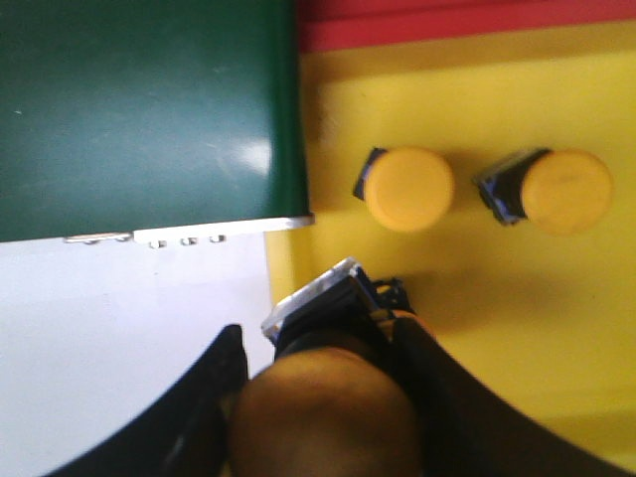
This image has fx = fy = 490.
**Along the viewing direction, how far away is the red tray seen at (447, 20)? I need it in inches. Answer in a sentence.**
I'd say 9.7 inches.

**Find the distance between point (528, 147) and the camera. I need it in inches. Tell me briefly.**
Looks like 11.0 inches.

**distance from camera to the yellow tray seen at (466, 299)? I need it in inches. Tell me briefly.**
Roughly 11.5 inches.

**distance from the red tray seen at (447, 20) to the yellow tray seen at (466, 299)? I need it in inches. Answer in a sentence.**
I get 6.1 inches.

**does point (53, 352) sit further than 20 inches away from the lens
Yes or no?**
no

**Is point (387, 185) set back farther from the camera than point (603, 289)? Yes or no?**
no

